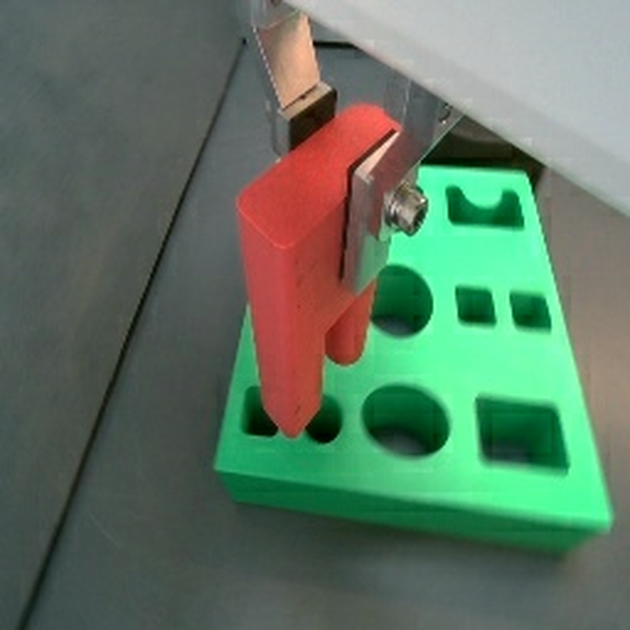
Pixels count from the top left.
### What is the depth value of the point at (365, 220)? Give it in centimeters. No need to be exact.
approximately 12 cm

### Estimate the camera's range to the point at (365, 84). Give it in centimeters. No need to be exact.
approximately 51 cm

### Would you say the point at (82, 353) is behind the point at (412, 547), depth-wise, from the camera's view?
yes

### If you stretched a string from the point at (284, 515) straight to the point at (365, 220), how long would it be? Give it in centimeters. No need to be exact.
approximately 20 cm

